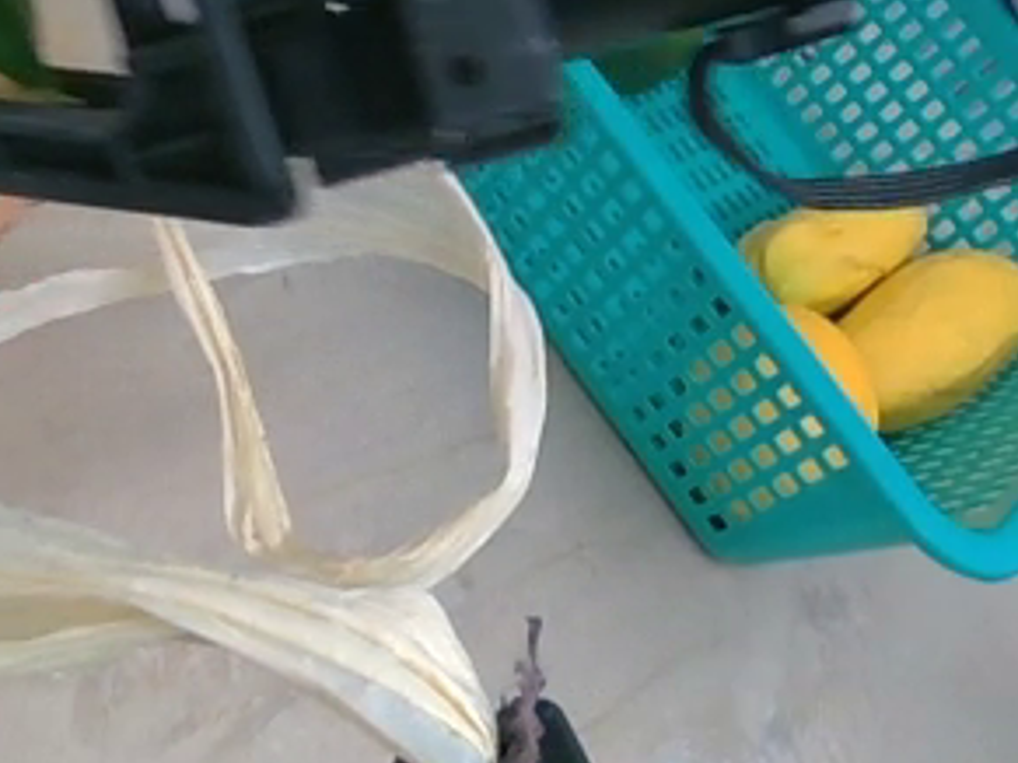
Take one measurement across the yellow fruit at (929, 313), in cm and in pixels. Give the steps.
Real size ~ 5.4 cm
Opposite edges: (900, 270), (980, 389)
Apparent size = sqrt((980 - 900)**2 + (389 - 270)**2) = 143 px
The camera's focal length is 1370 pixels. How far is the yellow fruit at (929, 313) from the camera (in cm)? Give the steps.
Distance = focal length * real size / apparent size = 1370 * 5.4 / 143 = 51.7 cm
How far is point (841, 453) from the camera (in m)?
0.377
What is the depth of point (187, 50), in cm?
13.7
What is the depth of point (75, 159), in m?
0.144
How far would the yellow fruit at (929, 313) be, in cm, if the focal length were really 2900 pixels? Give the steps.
Distance = focal length * real size / apparent size = 2900 * 5.4 / 143 = 109.5 cm
